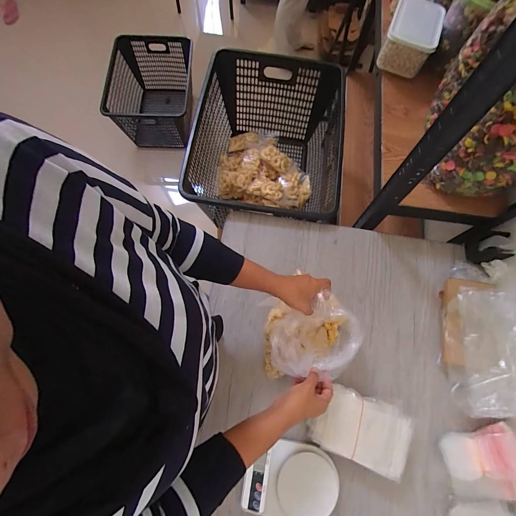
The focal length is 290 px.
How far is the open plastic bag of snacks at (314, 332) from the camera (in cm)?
61.1
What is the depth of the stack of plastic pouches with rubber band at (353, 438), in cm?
58.3
